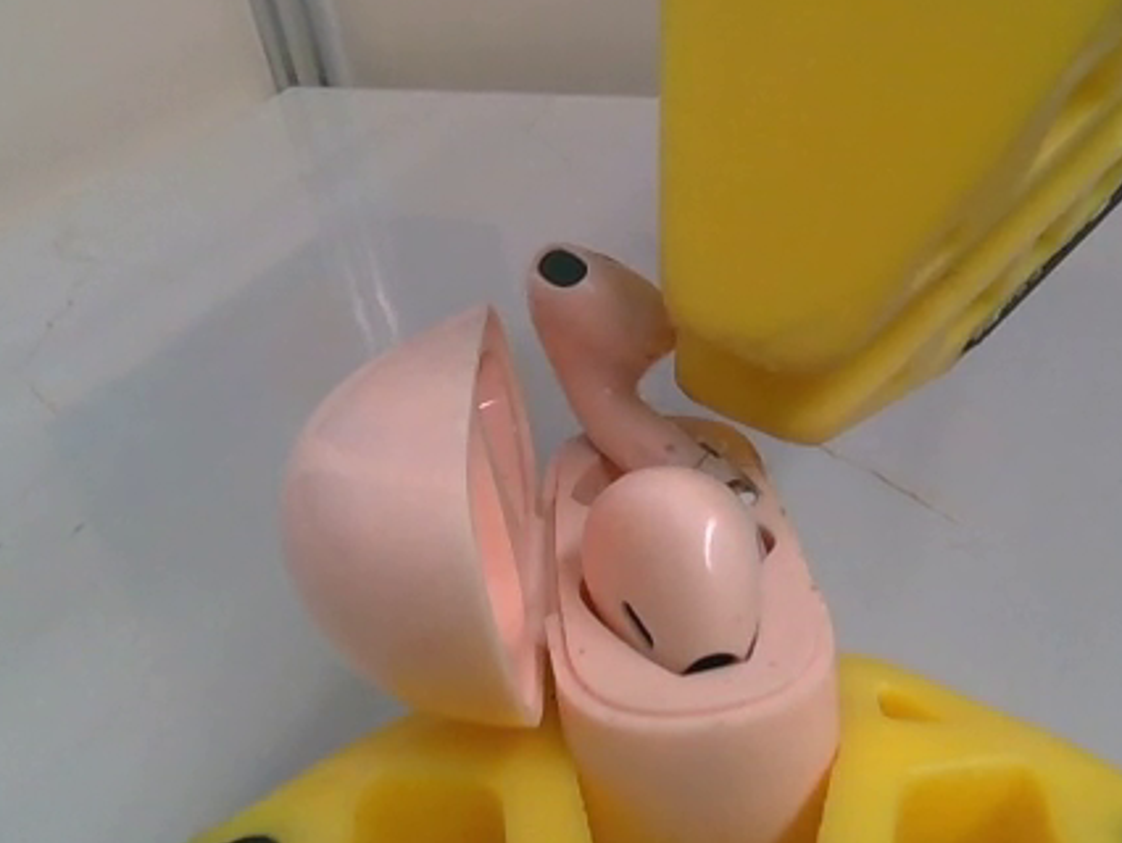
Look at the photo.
To have a horizontal scan of the image reach the small pink earbud at 672,546 before the lid, should it begin at the right or left edge?
right
Suppose the small pink earbud at 672,546 and the lid trade spots. Would the small pink earbud at 672,546 then be the one farther right in the image?
no
